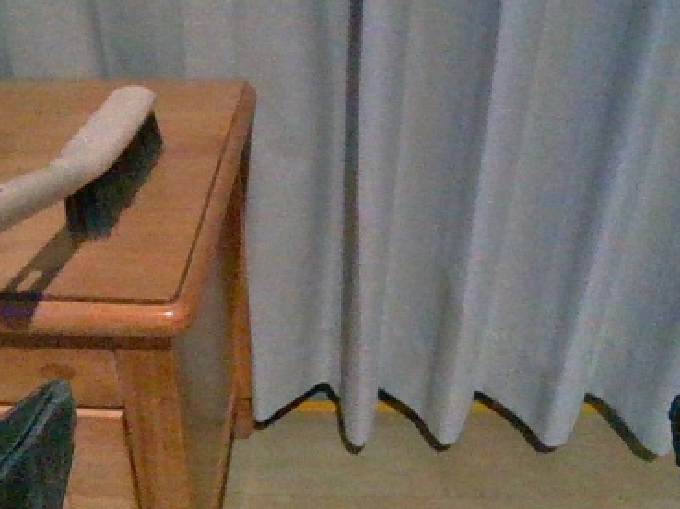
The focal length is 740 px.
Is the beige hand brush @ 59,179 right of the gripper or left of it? Left.
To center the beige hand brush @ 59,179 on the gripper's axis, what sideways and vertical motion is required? 161 mm left, then 122 mm down.
